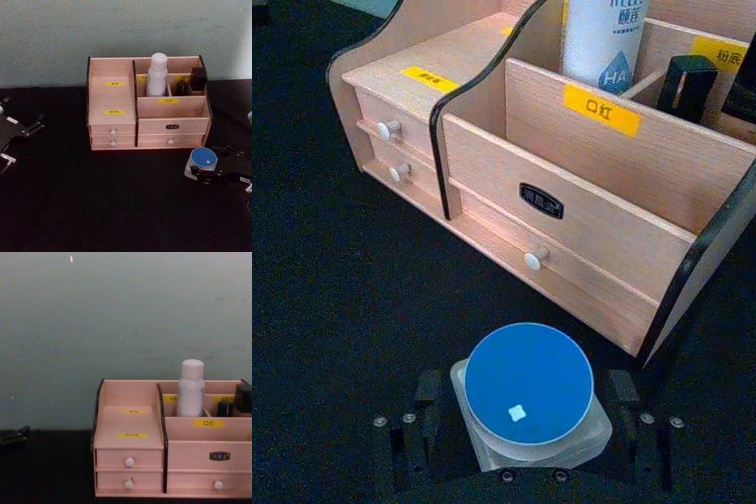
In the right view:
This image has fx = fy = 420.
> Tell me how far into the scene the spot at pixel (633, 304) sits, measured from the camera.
226 mm.
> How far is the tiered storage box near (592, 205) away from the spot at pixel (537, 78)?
101 mm.
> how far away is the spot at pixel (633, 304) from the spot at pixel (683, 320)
46 mm.
